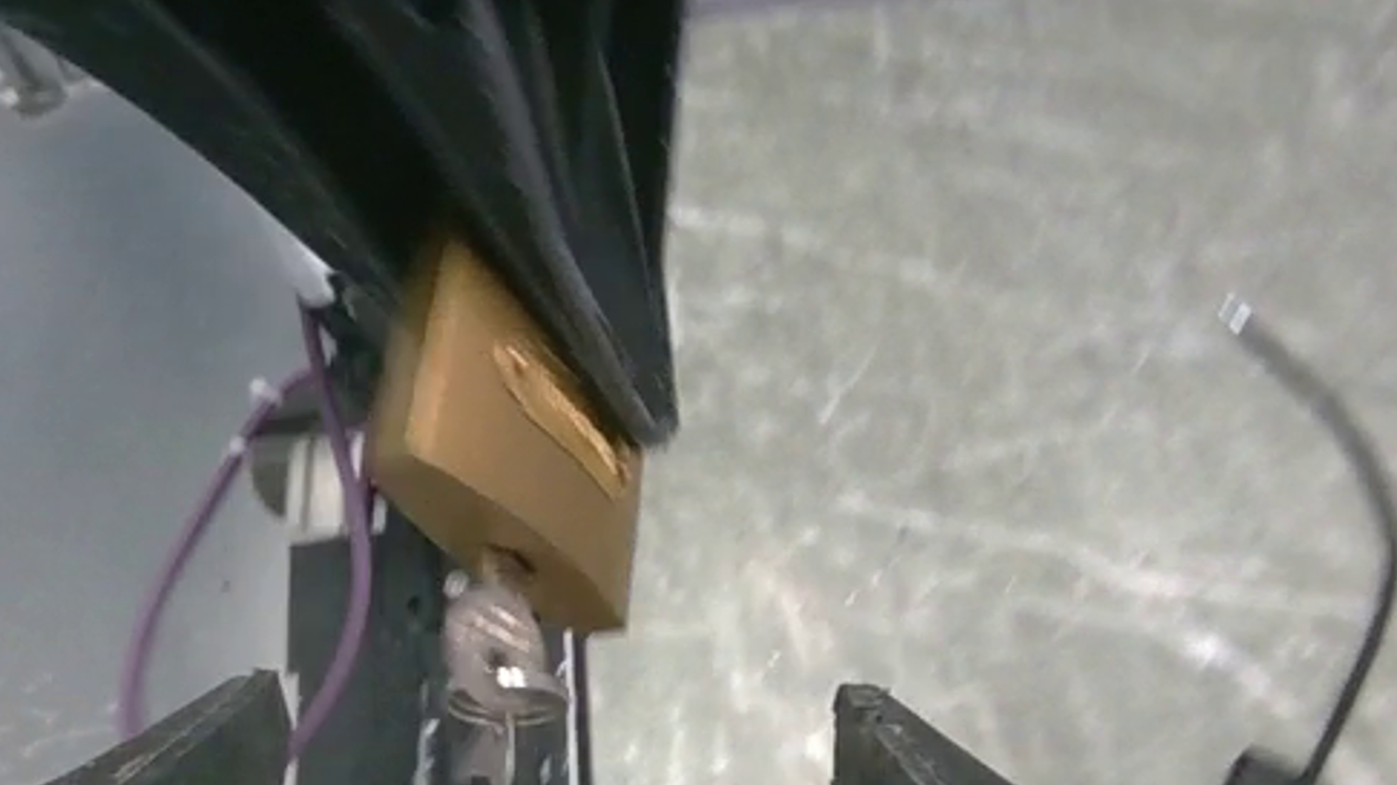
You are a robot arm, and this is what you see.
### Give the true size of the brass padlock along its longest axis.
2.3 inches

